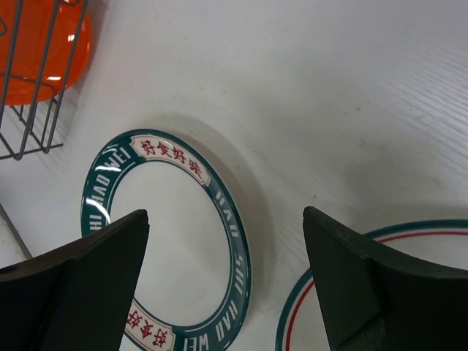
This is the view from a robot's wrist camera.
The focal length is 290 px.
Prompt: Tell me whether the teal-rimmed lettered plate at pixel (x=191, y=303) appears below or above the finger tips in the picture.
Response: below

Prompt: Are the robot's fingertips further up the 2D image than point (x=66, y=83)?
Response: no

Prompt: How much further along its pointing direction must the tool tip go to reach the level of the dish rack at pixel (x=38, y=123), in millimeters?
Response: 201 millimeters

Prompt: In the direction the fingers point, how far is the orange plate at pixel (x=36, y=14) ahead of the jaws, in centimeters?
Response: 18.4 centimeters

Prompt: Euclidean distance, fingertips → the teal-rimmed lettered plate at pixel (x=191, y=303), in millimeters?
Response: 135 millimeters

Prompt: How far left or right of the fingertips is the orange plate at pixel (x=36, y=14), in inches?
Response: 6.4 inches left

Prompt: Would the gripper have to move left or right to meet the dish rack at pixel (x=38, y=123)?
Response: left

